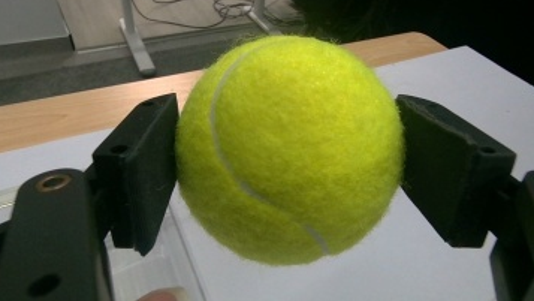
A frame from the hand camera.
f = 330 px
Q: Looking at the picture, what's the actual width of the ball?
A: Around 68 millimeters across.
